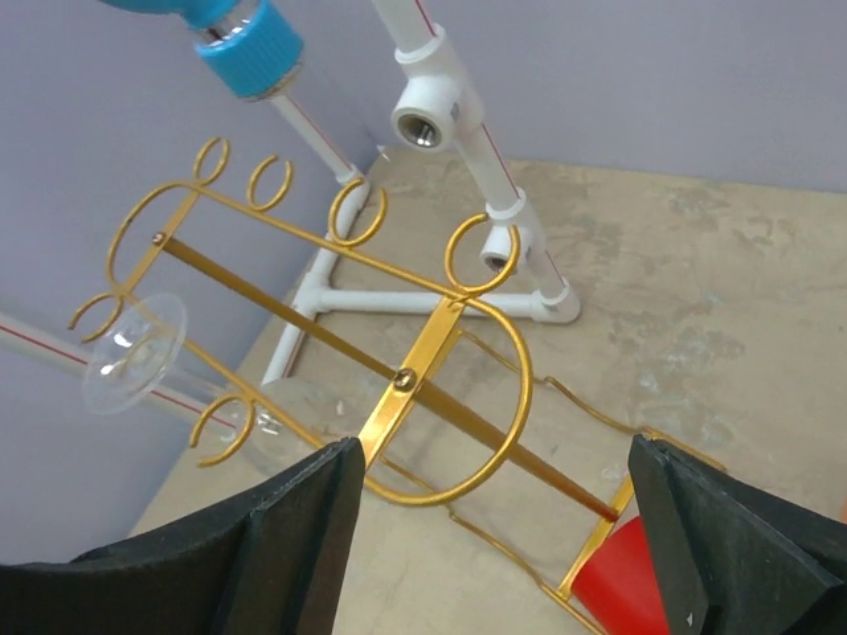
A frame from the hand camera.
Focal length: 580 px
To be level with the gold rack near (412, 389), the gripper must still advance 4.9 cm.
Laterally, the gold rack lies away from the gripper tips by 3.4 cm to the left.
